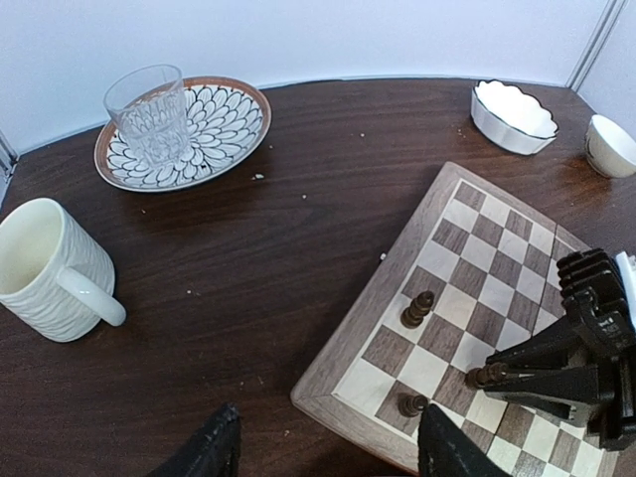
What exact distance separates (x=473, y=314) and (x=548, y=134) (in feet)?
1.092

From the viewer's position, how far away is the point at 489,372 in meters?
0.196

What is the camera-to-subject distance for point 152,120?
10.88 inches

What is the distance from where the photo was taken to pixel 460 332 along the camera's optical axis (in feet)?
0.784

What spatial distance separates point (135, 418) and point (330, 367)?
158mm

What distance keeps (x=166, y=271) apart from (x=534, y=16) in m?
0.727

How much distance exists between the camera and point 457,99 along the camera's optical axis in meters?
0.464

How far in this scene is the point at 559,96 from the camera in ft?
1.797

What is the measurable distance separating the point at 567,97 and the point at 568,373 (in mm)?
692

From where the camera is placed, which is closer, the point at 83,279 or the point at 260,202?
the point at 83,279

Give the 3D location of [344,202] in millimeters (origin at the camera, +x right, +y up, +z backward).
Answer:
(16, 45, -331)

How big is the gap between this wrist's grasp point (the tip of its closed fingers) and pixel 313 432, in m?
0.147

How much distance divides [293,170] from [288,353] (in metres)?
0.193

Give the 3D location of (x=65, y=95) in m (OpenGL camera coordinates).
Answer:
(-0.372, 0.215, -0.339)

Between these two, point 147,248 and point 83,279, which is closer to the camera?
point 83,279

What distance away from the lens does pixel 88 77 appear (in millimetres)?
335

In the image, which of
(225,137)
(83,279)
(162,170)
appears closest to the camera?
(83,279)

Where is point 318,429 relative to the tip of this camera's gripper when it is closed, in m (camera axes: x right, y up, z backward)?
(-0.008, -0.078, -0.125)

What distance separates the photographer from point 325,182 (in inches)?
13.50

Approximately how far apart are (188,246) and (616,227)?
1.793 feet

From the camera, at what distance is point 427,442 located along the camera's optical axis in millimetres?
81

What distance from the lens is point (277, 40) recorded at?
15.80 inches

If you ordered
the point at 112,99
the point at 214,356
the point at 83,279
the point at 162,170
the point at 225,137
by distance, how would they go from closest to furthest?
the point at 83,279 < the point at 214,356 < the point at 112,99 < the point at 162,170 < the point at 225,137

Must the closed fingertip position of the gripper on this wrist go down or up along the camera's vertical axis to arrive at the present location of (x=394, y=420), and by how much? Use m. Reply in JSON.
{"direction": "down", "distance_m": 0.063}

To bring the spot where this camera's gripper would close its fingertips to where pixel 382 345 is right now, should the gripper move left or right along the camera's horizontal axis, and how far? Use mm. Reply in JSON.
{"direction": "right", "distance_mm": 38}

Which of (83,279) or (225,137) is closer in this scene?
(83,279)

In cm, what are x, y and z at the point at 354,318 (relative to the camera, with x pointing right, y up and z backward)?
(1.9, -5.2, -24.1)
